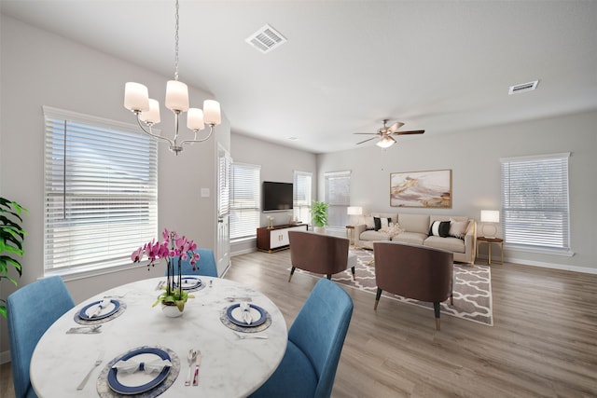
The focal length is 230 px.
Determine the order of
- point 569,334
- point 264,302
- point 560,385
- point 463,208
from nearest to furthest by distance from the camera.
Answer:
point 264,302 → point 560,385 → point 569,334 → point 463,208

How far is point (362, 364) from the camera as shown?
1.92 meters

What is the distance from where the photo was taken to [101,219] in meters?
2.41

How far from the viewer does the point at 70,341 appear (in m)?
0.98

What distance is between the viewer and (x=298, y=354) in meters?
1.30

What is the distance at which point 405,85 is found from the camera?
3.05 meters

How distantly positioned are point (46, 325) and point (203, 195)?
2.09m

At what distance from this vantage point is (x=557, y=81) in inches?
117

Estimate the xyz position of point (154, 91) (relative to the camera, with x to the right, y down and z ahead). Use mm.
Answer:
(-1681, -1251, 2729)

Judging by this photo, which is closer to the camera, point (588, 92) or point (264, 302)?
point (264, 302)

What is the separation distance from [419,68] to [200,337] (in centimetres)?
320

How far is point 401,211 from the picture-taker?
615 cm

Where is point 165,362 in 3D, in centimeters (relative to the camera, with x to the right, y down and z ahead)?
(-48, 59, 84)

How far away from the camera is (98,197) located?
2.37 m

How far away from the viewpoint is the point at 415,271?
2520 millimetres

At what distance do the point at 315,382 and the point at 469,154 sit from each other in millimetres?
5830

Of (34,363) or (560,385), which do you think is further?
(560,385)

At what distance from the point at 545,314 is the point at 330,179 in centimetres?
555

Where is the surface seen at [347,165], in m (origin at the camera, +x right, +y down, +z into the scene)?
(1.49, -1.02, 7.14)

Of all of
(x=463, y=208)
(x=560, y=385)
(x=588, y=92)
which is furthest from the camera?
(x=463, y=208)

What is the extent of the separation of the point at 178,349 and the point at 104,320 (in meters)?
0.51

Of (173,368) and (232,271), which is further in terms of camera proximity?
(232,271)

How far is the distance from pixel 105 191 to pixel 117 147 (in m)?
0.47
